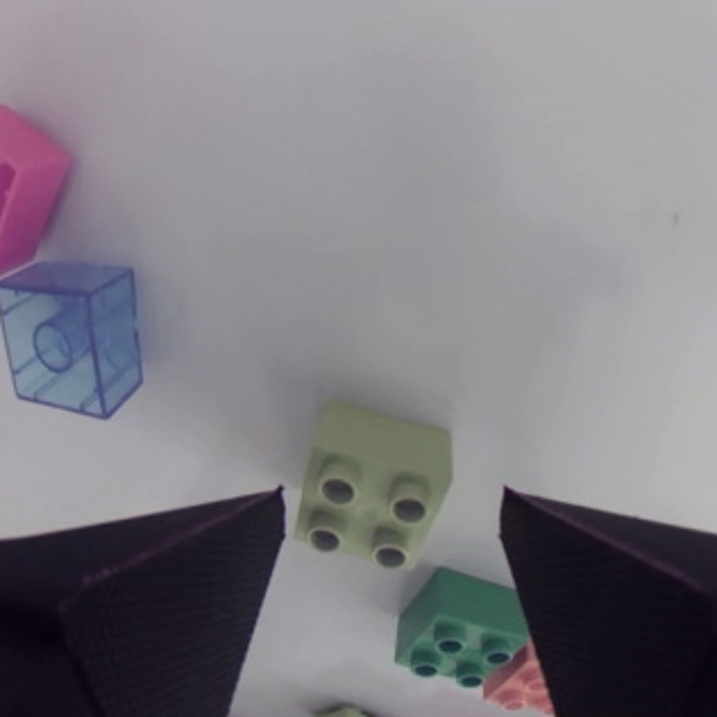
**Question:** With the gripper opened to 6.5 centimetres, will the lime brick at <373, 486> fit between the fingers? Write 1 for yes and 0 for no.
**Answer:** 1

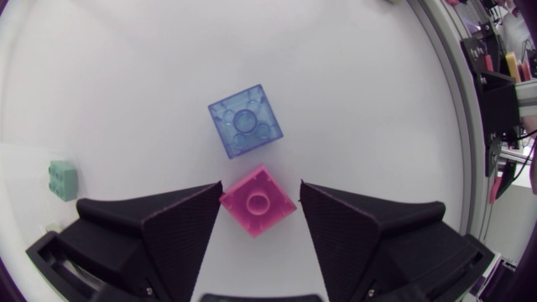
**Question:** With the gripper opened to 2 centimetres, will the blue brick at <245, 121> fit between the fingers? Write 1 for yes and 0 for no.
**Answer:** 0

